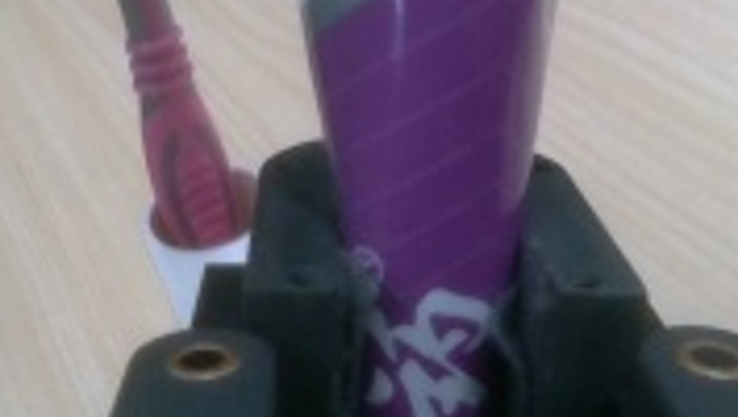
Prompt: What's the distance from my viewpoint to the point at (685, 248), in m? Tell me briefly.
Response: 0.254 m or so.

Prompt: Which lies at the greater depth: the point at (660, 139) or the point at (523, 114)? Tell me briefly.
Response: Farther: the point at (660, 139)

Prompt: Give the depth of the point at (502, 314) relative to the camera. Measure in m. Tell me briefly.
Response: About 0.086 m.

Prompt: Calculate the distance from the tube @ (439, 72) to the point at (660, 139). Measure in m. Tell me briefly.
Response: Roughly 0.224 m in a straight line.

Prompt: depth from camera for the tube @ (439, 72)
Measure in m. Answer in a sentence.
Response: It's about 0.079 m away.

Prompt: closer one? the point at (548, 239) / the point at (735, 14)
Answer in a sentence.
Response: I'd say the point at (548, 239).

